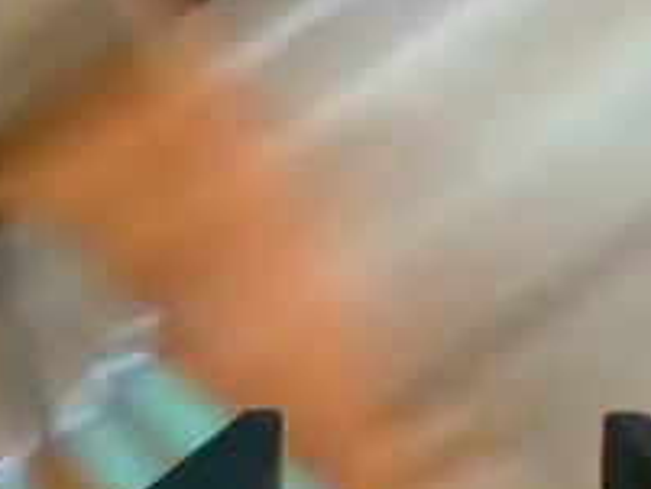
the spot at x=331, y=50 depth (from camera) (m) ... 0.290
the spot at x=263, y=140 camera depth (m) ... 0.289
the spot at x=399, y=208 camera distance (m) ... 0.268
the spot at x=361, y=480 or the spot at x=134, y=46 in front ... spot at x=361, y=480
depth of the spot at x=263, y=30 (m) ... 0.301
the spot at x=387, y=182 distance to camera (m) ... 0.271
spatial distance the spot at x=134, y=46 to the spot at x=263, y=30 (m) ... 0.037
